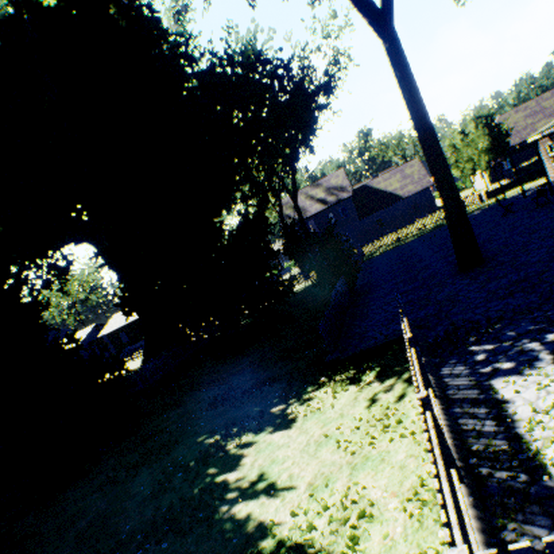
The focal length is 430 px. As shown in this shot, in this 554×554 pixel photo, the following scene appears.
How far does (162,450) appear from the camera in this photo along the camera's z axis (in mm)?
11839

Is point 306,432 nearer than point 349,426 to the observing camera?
No

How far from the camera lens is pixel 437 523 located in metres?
4.56

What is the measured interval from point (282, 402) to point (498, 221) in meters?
19.3

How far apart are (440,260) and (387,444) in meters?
15.9

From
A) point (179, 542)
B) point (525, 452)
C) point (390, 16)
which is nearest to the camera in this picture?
point (525, 452)

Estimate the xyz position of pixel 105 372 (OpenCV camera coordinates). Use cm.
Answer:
(-637, 363, 1587)

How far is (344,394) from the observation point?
9730 mm

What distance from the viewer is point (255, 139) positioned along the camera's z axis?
110 ft

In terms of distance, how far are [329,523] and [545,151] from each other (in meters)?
34.2

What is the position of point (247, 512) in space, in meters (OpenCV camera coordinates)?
(-0.49, 3.85, 6.60)

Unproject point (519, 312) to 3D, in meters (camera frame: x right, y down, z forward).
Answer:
(5.55, 0.84, 9.72)

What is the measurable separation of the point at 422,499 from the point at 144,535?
5.25 metres

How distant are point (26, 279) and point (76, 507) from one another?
857 centimetres

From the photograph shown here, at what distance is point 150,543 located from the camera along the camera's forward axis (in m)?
7.00

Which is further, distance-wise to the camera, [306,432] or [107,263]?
[107,263]

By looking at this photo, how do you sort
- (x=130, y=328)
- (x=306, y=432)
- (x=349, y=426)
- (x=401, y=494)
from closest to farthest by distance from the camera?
1. (x=401, y=494)
2. (x=349, y=426)
3. (x=306, y=432)
4. (x=130, y=328)

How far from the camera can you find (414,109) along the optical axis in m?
16.2

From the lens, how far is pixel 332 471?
6.69 metres

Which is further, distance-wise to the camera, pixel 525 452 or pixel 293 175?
pixel 293 175

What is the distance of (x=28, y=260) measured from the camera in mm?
32978

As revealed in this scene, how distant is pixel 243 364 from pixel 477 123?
3187cm

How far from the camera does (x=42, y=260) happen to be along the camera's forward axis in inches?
1274
